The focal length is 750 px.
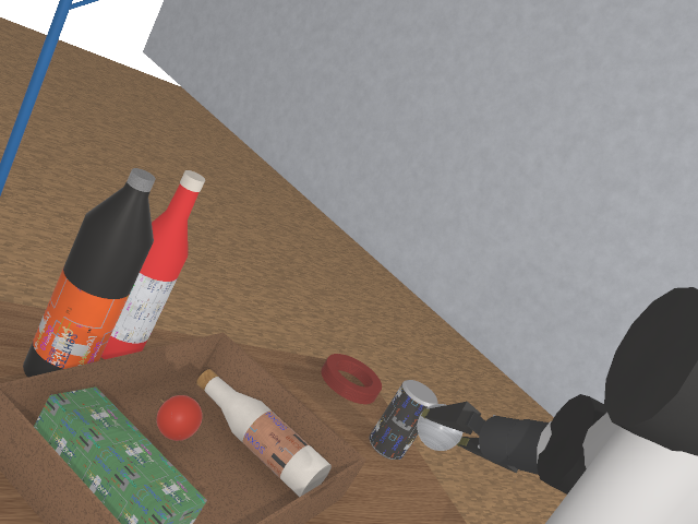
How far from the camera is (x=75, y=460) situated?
2.746 ft

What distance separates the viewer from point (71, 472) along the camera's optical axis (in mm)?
776

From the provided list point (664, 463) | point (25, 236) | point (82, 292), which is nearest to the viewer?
point (664, 463)

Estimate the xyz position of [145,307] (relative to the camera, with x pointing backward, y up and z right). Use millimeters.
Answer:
(-1070, -64, -289)

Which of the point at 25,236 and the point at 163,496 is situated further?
the point at 25,236

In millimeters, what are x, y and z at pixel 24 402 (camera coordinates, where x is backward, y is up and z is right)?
(-882, -164, -380)

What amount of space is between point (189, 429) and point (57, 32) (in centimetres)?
51.1

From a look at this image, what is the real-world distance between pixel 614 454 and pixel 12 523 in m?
0.605

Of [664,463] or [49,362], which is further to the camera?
[49,362]

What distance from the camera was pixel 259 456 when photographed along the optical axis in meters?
1.050

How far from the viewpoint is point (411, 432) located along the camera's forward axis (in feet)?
4.000

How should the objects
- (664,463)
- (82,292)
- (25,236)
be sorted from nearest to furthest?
(664,463) < (82,292) < (25,236)

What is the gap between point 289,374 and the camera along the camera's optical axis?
4.322 ft

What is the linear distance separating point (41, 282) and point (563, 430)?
6.566 feet

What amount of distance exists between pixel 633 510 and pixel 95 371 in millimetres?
680

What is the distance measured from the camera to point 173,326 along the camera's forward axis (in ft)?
8.466

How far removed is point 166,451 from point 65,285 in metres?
0.251

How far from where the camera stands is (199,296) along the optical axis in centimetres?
285.8

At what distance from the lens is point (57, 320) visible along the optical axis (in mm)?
948

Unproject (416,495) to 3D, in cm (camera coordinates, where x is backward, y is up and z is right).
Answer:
(-118.8, -36.7, 10.6)

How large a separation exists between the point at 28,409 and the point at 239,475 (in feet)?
0.933

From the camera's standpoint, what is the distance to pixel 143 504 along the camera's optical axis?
2.603 feet

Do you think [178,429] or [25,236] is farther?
[25,236]
